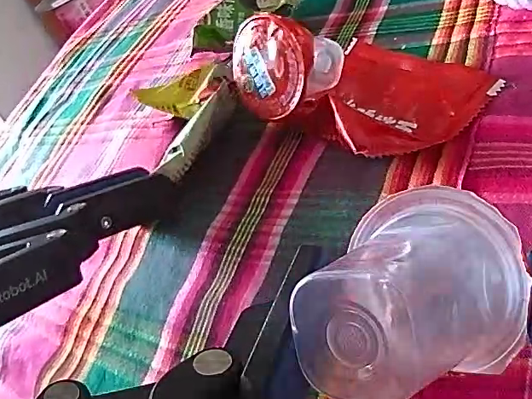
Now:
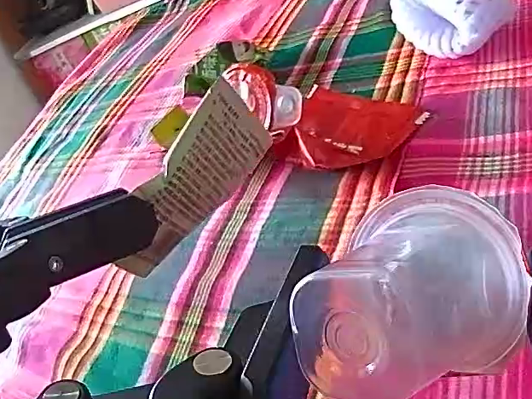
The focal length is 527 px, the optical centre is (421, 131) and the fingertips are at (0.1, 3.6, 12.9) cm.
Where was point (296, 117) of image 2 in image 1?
[333, 79]
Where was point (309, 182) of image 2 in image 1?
[347, 171]
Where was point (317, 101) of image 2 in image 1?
[357, 60]
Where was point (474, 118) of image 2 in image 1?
out of view
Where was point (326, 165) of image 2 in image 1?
[370, 149]
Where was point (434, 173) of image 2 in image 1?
[516, 165]
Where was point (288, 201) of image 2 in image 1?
[317, 197]
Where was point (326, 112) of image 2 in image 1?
[368, 75]
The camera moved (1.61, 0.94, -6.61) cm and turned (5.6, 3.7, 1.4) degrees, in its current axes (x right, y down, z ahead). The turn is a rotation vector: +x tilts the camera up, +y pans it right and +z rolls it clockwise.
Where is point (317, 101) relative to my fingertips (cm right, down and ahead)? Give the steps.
Match in image 1: (357, 60)
Lens distortion: small
Without the rotation = (357, 60) rotated by (-5.6, -3.7, -1.4) degrees = (322, 113)
Parallax in y = 113 - 101 = 12 px
Pixels from centre = 113 - 131 = -18 px
Depth = (focal length * move down - pixels from centre * move ahead) / parallax = (527 * 0.94 - (-18) * (-6.61)) / 12 = (495.38 - 118.98) / 12 = 376.4 / 12 = 31.4 cm
Right of the camera = (x - centre x) * depth / focal length = (317 - 421) * 31.4 / 527 = -6.2 cm
Down from the camera = (y - centre y) * depth / focal length = (101 - 131) * 31.4 / 527 = -1.8 cm
From the fingertips = (right, down, depth) - fingertips = (-6.2, -1.8, 31.4) - (0.1, 3.6, 12.9) = (-6.3, -5.4, 18.5) cm
Between the fingers? no
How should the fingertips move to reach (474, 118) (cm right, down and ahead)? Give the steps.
Match in image 1: out of view, so can't triangulate
Estimated depth: about 27.4 cm
Right of the camera = (x - centre x) * depth / focal length = (474 - 421) * 27.4 / 527 = 2.8 cm
Down from the camera = (y - centre y) * depth / focal length = (118 - 131) * 27.4 / 527 = -0.7 cm
From the fingertips = (right, down, depth) - fingertips = (2.8, -0.7, 27.4) - (0.1, 3.6, 12.9) = (2.7, -4.3, 14.5) cm
Between the fingers? no
